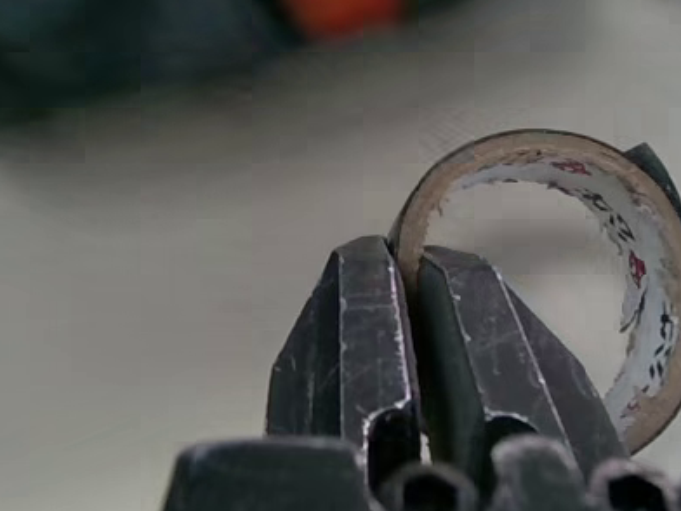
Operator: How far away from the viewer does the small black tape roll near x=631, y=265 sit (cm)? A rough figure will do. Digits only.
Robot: 12
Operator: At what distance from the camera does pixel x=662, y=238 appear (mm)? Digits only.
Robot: 116
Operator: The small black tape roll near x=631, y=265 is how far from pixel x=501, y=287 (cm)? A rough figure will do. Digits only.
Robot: 5
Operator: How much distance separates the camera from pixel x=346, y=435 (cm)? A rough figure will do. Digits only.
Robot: 6
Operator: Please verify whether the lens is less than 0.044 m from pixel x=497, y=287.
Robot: No.
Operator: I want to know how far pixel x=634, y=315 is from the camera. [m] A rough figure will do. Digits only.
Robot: 0.12
